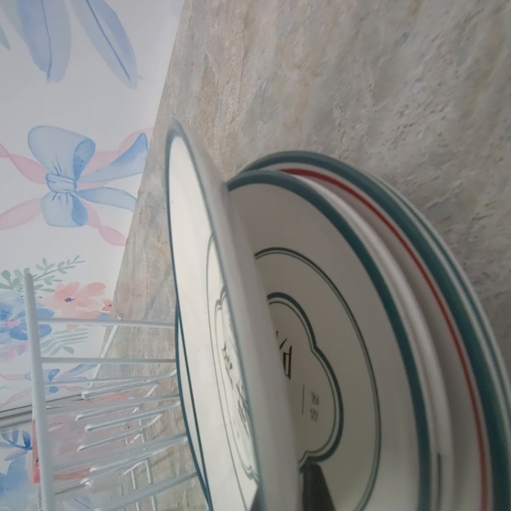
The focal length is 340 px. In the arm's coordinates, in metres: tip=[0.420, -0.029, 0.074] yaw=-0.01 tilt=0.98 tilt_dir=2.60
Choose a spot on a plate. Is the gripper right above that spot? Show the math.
Plate: at (415, 240)
Where the gripper would land: (410, 426)
Offset right in the image ≈ 0.023 m
Offset up in the image ≈ 0.063 m
Image right, in the arm's axes = (cos(yaw), sin(yaw)) = (cos(-0.01), sin(-0.01)) = (1.000, -0.010)
Image up, in the arm's axes = (-sin(yaw), cos(yaw)) = (0.010, 1.000)
Move = offset right × image right + offset up × image up = 0.023 × (1.000, -0.010) + 0.063 × (0.010, 1.000) = (0.024, 0.063) m
Goal = tip + move = (0.420, -0.029) + (0.024, 0.063) = (0.444, 0.034) m
Length of the move = √(0.024² + 0.063²) = 0.067 m
Lined up (within 0.02 m)? 0.067 ≥ 0.02, so no
